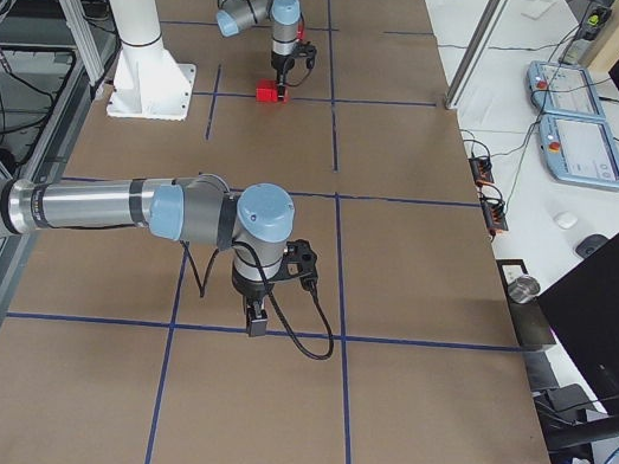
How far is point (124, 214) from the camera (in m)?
0.719
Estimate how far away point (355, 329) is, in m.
1.018
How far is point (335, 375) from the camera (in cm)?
95.9
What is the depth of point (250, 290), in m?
0.693
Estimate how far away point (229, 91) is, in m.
1.491
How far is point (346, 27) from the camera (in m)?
1.706
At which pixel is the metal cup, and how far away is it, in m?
(522, 289), 1.087 m
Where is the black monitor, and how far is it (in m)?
(592, 307), 0.855 m
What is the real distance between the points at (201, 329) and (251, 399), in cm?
19.1
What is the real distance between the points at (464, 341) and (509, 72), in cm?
120.7
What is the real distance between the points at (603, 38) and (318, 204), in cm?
134.7
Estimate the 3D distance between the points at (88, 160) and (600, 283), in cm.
128.2
